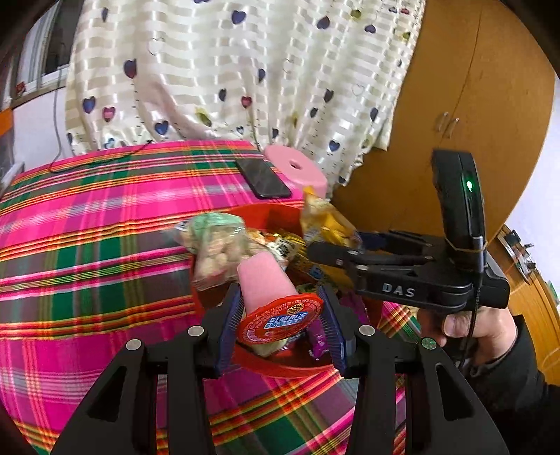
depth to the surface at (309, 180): 0.65 m
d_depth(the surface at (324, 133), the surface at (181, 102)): 0.35 m
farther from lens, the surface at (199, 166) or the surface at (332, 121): the surface at (332, 121)
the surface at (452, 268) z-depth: 0.11 m
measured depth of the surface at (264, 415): 0.15 m
